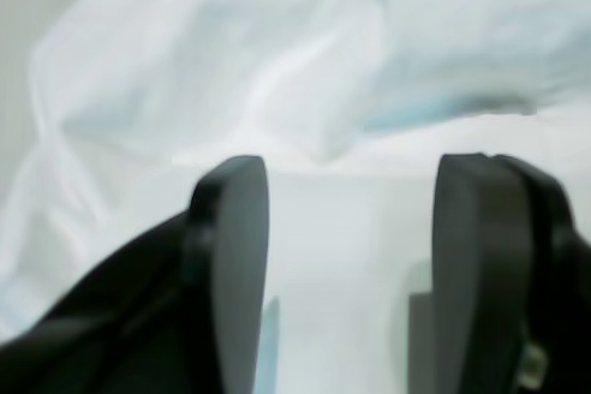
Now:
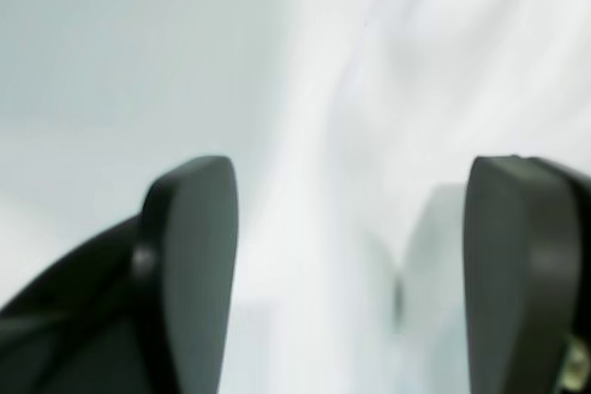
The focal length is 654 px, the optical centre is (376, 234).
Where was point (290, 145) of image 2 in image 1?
out of view
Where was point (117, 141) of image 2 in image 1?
out of view
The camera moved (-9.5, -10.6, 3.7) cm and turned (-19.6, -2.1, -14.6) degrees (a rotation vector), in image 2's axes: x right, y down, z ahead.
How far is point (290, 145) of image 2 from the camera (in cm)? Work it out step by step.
In image 1: out of view, so can't triangulate
Depth by eye ~ 19.4 cm
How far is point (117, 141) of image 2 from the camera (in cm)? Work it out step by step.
In image 1: out of view, so can't triangulate
Depth by eye ~ 20.3 cm
